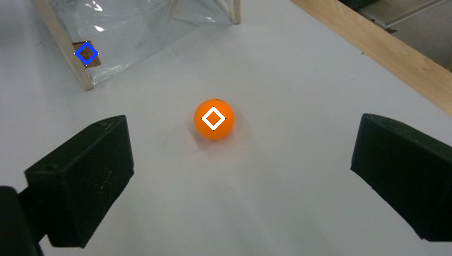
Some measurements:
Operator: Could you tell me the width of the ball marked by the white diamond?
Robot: I'd put it at 1.6 in.
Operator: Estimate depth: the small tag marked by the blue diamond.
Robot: 9.6 in, roughly.
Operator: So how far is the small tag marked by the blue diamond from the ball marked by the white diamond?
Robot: Looks like 6.2 in.
